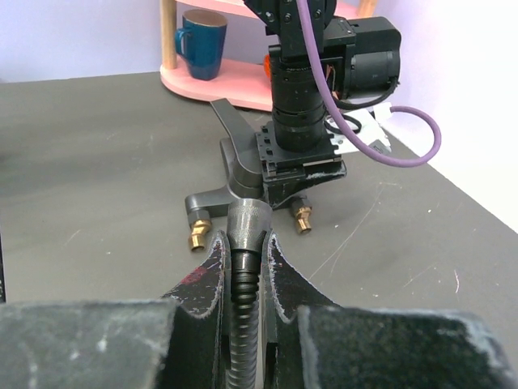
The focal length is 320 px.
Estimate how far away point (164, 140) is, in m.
0.540
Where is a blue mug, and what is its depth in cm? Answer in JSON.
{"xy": [202, 32], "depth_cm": 57.0}
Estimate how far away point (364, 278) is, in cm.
41.5
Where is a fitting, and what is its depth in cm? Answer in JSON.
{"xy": [200, 227], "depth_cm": 39.7}
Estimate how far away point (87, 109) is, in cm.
56.3
